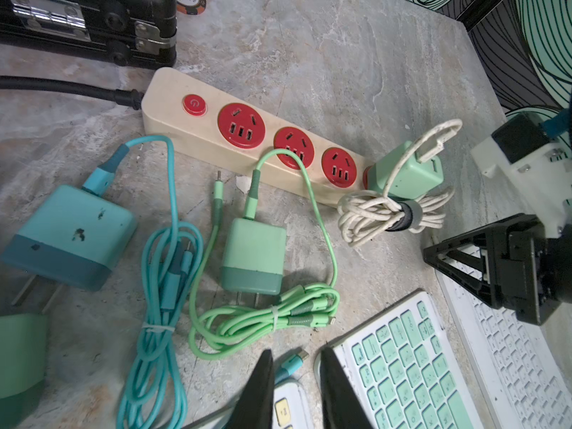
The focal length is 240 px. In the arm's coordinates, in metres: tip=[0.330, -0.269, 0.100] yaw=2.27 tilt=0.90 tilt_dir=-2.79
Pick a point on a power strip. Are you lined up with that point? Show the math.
Power strip: at (256, 148)
Spot straight below the gripper: (252, 339)
Offset right in the image ≈ -0.009 m
Offset up in the image ≈ 0.129 m
Image right, in the arm's axes = (cos(yaw), sin(yaw)) = (cos(2.27), sin(2.27)) = (-0.644, 0.765)
Image up, in the arm's axes = (-sin(yaw), cos(yaw)) = (-0.765, -0.644)
Move = offset right * image right + offset up * image up = -0.009 * (-0.644, 0.765) + 0.129 * (-0.765, -0.644) = (-0.093, -0.090) m
New position = tip + move = (0.330, -0.269) + (-0.093, -0.090) = (0.237, -0.359) m
Length of the move = sqrt((-0.093)^2 + (-0.090)^2) = 0.129 m
Lined up (within 0.02 m)? 0.129 >= 0.02, so no
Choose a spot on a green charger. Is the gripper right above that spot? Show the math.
Green charger: at (408, 174)
Spot straight below the gripper: (252, 339)
Offset right in the image ≈ 0.099 m
Offset up in the image ≈ 0.107 m
Image right, in the arm's axes = (cos(yaw), sin(yaw)) = (cos(2.27), sin(2.27)) = (-0.644, 0.765)
Image up, in the arm's axes = (-sin(yaw), cos(yaw)) = (-0.765, -0.644)
Move = offset right * image right + offset up * image up = 0.099 * (-0.644, 0.765) + 0.107 * (-0.765, -0.644) = (-0.146, 0.007) m
New position = tip + move = (0.330, -0.269) + (-0.146, 0.007) = (0.184, -0.262) m
Length of the move = sqrt((-0.146)^2 + 0.007^2) = 0.146 m
Lined up (within 0.02 m)? 0.146 >= 0.02, so no
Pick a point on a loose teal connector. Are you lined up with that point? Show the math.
Loose teal connector: at (290, 368)
Spot straight below the gripper: (252, 339)
Offset right in the image ≈ 0.032 m
Offset up in the image ≈ -0.020 m
Image right, in the arm's axes = (cos(yaw), sin(yaw)) = (cos(2.27), sin(2.27)) = (-0.644, 0.765)
Image up, in the arm's axes = (-sin(yaw), cos(yaw)) = (-0.765, -0.644)
Move = offset right * image right + offset up * image up = 0.032 * (-0.644, 0.765) + (-0.020) * (-0.765, -0.644) = (-0.005, 0.037) m
New position = tip + move = (0.330, -0.269) + (-0.005, 0.037) = (0.325, -0.232) m
Length of the move = sqrt((-0.005)^2 + 0.037^2) = 0.037 m
Lined up (within 0.02 m)? 0.037 >= 0.02, so no
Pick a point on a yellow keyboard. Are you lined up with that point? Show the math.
Yellow keyboard: at (286, 407)
Spot straight below the gripper: (252, 339)
Offset right in the image ≈ 0.030 m
Offset up in the image ≈ -0.044 m
Image right, in the arm's axes = (cos(yaw), sin(yaw)) = (cos(2.27), sin(2.27)) = (-0.644, 0.765)
Image up, in the arm's axes = (-sin(yaw), cos(yaw)) = (-0.765, -0.644)
Move = offset right * image right + offset up * image up = 0.030 * (-0.644, 0.765) + (-0.044) * (-0.765, -0.644) = (0.014, 0.051) m
New position = tip + move = (0.330, -0.269) + (0.014, 0.051) = (0.344, -0.218) m
Length of the move = sqrt(0.014^2 + 0.051^2) = 0.053 m
Lined up (within 0.02 m)? 0.053 >= 0.02, so no
